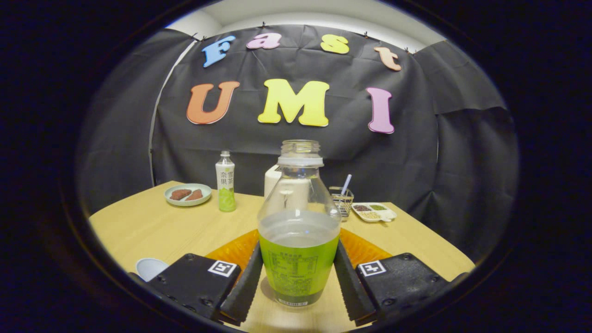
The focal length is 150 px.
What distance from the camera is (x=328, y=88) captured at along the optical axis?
2.106 ft

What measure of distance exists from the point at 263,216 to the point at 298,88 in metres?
0.738

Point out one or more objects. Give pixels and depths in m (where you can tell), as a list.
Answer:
- plate (188, 194): 0.466 m
- pale cup (148, 268)
- orange coaster (236, 249): 0.090 m
- bottle (298, 231): 0.087 m

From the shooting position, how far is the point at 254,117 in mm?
640

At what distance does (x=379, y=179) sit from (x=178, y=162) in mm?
1107

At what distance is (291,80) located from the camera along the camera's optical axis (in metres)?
0.631

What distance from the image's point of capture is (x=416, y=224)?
0.377 metres

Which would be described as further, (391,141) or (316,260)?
(391,141)

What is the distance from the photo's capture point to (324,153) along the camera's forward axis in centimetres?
67.7

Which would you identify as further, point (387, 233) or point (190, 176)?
point (190, 176)

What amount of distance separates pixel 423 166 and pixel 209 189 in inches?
44.29

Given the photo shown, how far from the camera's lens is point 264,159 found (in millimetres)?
665

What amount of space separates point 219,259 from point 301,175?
9.1cm

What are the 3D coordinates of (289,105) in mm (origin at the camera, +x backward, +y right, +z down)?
(-647, -49, -348)

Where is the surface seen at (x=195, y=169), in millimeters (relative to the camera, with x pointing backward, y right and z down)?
(-643, -551, 0)

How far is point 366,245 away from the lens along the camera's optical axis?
0.307 feet

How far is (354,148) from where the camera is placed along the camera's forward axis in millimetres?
676
